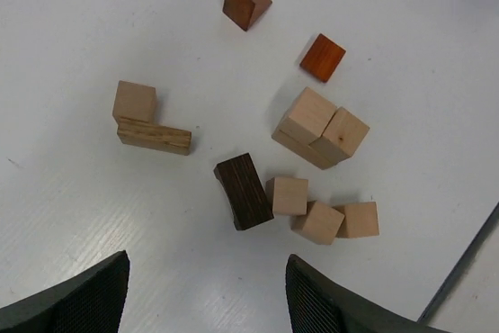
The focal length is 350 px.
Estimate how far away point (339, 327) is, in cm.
8.2
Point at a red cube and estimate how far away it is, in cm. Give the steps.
Location: (323, 58)
Edge pixels: (307, 48), (335, 67)
Size in the image = sqrt((335 - 307)^2 + (67 - 48)^2) = 34 px
True size ≈ 3.1 cm
Depth = focal length * true size / size in the image = 350 * 3.1 / 34 = 31.9 cm
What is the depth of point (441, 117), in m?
0.352
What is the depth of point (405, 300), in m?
0.338
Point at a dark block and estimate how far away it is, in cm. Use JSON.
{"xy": [245, 191], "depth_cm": 29.4}
